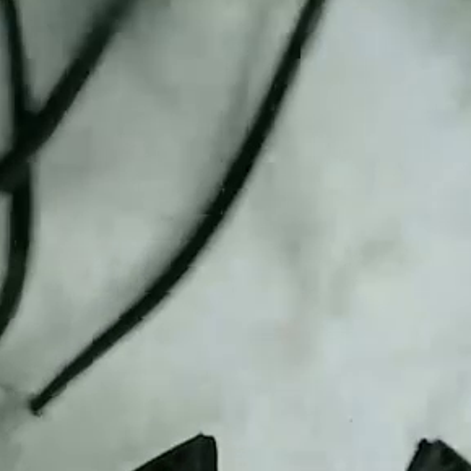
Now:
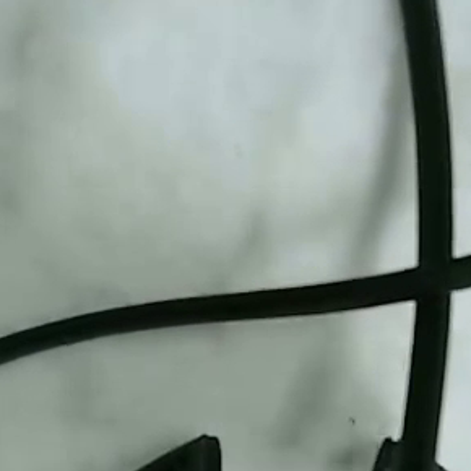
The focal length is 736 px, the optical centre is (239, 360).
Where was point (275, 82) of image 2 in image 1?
[466, 288]
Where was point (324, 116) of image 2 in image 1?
out of view
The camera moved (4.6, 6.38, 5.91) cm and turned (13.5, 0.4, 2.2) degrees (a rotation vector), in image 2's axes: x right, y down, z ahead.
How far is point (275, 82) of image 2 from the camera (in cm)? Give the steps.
In image 1: (466, 288)
Lens distortion: small
Corrected for the turn = (466, 288) rotated by (-13.5, -0.4, -2.2) degrees = (462, 454)
Parallax in y = 454 - 82 = 372 px
Pixels from centre = 454 - 360 = 94 px
Depth = (focal length * move down - pixels from centre * move ahead) / parallax = (736 * 6.38 - 94 * 5.91) / 372 = (4695.68 - 555.54) / 372 = 4140.14 / 372 = 11.1 cm
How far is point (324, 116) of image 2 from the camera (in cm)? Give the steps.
In image 1: out of view, so can't triangulate
Estimated depth ≈ 11.2 cm
